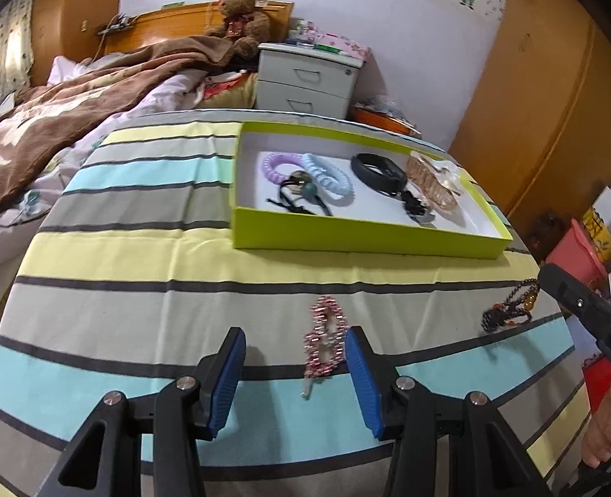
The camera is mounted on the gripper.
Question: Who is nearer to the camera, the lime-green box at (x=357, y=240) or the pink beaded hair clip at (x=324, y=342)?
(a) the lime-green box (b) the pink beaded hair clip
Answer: (b) the pink beaded hair clip

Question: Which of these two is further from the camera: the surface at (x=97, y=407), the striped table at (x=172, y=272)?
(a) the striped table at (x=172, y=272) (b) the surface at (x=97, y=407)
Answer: (a) the striped table at (x=172, y=272)

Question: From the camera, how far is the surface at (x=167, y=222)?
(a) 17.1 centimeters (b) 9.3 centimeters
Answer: (a) 17.1 centimeters

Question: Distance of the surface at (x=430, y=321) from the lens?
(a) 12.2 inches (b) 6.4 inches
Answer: (b) 6.4 inches

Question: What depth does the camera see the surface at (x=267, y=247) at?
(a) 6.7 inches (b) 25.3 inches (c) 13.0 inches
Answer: (a) 6.7 inches

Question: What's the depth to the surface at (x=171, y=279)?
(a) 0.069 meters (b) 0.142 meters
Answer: (b) 0.142 meters

